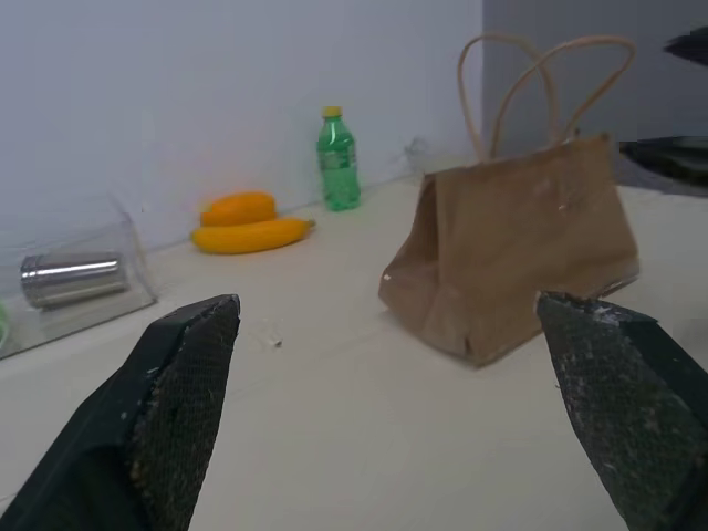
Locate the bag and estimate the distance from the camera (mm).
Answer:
[520,245], 326 mm

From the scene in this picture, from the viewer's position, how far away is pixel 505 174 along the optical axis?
1.053 ft

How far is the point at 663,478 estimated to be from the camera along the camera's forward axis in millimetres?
63

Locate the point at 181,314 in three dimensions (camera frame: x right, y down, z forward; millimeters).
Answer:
(-33, 9, 83)

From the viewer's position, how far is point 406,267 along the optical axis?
0.330 m

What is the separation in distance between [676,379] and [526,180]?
0.295 metres

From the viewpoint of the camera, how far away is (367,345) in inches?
14.33

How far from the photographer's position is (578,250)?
0.356m

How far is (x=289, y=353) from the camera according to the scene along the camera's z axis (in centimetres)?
36.5

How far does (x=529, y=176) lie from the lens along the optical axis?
33.5cm

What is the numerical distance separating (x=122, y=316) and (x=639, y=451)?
48.8 centimetres

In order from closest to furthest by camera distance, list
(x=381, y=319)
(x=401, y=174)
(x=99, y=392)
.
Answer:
1. (x=99, y=392)
2. (x=381, y=319)
3. (x=401, y=174)

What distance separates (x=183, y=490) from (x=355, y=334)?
31.1cm

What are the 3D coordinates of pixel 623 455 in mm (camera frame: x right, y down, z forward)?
(45, 31, 72)

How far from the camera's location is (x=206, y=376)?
0.082 metres

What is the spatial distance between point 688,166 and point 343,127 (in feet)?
1.733

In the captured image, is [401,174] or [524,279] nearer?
[524,279]

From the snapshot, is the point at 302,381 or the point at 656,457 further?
the point at 302,381
